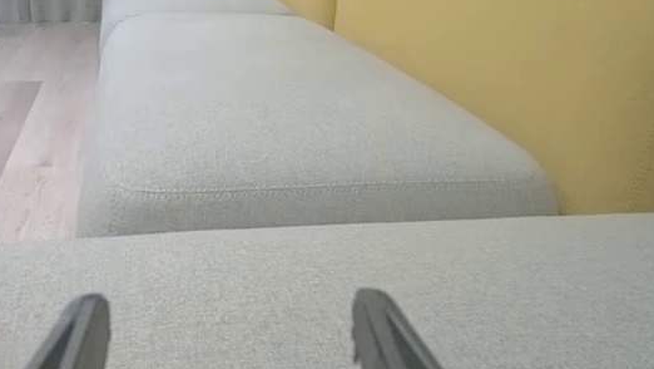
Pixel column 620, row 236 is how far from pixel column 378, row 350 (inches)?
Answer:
Approximately 19.1in.
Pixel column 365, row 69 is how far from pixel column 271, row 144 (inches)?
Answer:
Approximately 15.9in.
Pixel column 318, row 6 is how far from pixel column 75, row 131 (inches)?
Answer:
Approximately 31.0in.
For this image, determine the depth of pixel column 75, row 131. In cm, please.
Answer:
About 177.0cm.
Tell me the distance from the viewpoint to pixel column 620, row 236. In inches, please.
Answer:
20.4in, roughly.
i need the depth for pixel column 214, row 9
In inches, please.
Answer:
Roughly 67.9in.
